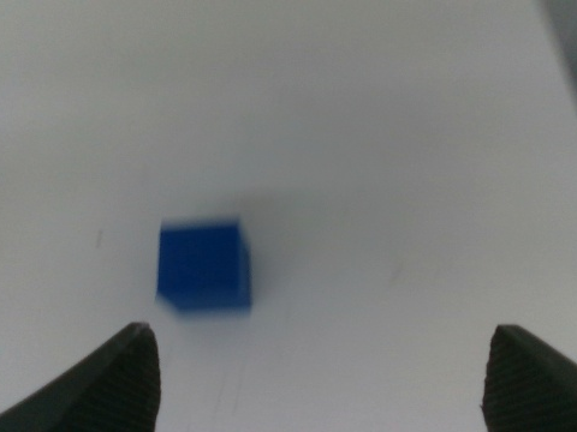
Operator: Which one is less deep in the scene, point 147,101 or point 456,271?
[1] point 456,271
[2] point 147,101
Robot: [1]
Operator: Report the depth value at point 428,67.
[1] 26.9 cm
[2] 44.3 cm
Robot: [2]
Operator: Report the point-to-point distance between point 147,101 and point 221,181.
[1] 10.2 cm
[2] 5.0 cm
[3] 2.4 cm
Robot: [1]
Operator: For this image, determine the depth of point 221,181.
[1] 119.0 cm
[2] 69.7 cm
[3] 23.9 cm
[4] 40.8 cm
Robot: [4]
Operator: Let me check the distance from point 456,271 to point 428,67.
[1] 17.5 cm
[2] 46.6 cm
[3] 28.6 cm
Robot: [1]
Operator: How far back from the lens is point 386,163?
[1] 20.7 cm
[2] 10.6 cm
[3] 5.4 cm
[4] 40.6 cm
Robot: [4]
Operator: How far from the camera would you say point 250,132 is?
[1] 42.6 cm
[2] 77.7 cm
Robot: [1]
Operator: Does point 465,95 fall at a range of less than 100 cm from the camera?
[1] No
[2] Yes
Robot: [2]
